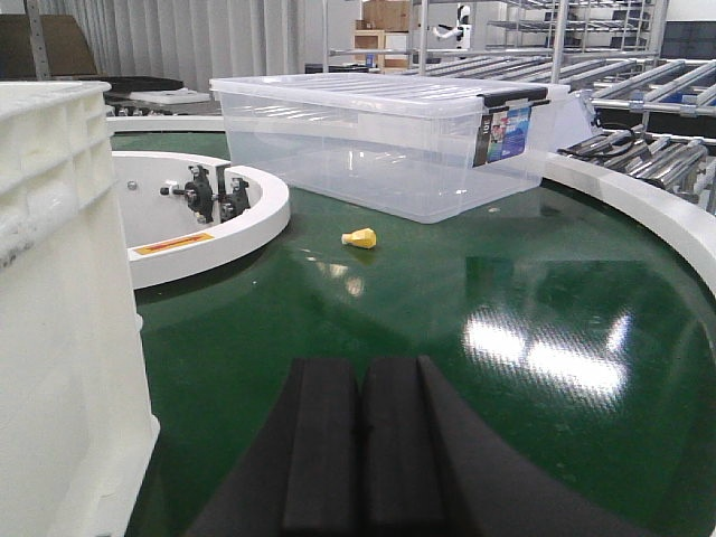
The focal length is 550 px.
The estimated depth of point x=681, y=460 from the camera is thirty-six centimetres.
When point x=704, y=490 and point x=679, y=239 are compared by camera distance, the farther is point x=679, y=239.
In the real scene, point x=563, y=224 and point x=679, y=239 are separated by fifteen centimetres, point to point.
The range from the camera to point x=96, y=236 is thirty-one centimetres.
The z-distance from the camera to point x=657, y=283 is sixty centimetres.
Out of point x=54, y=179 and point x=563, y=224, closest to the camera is point x=54, y=179.
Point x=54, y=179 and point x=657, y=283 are fifty-eight centimetres apart.
